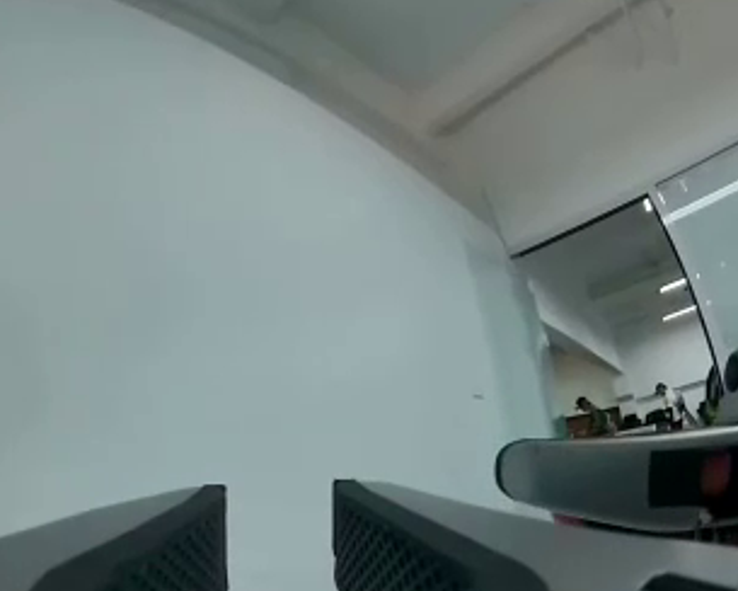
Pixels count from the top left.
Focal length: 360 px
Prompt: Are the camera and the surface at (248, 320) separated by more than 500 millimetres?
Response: yes

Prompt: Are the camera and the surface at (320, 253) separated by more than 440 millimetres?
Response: yes

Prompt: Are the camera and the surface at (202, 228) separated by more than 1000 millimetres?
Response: no

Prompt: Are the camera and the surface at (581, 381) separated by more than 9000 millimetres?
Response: no

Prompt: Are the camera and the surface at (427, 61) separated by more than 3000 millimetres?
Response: no

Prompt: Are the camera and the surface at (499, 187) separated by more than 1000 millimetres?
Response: yes

